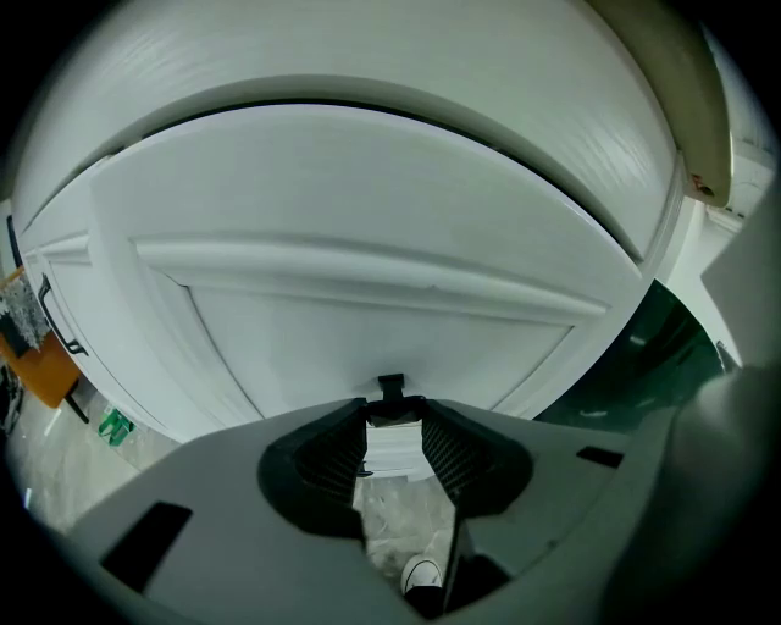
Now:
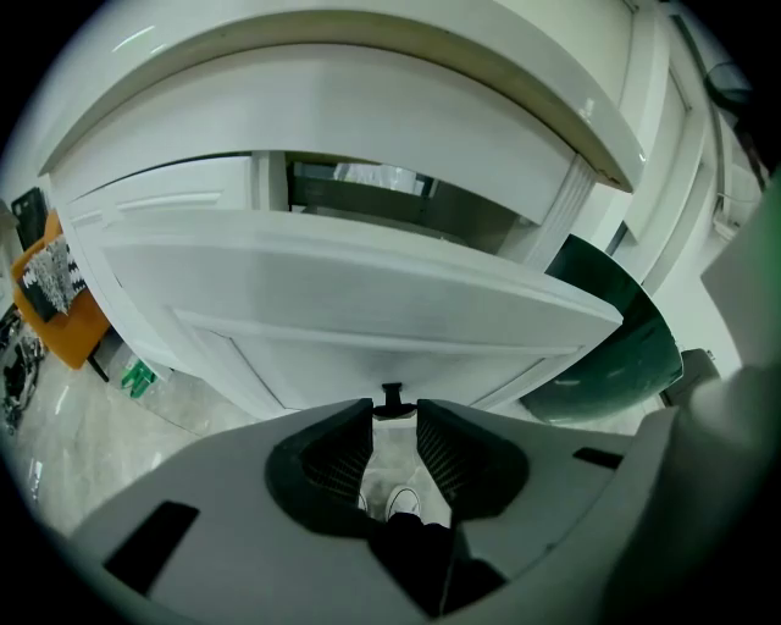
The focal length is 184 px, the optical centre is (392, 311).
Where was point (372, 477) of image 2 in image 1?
[384, 549]
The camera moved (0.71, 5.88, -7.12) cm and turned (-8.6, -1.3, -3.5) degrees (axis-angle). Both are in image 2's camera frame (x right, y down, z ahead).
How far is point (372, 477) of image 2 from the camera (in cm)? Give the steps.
In image 1: (384, 549)
Lens distortion: too large to triangulate
Estimated depth ~ 44.2 cm
